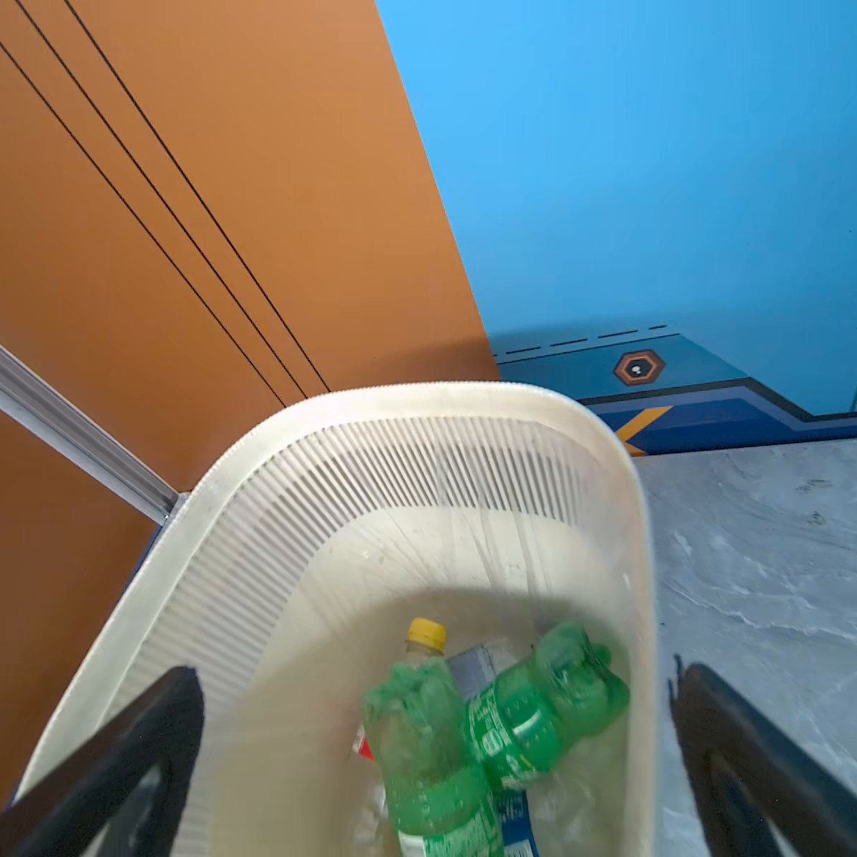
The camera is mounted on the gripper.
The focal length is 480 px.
If the robot's leftward approach in the camera view was meant to end in line with the green bottle located at <555, 700>, which error did it make, stopped short or overshot?
Answer:
overshot
Which edge of the image, left or right, is the green bottle located at <555, 700> closer to than the gripper is?
Answer:
right
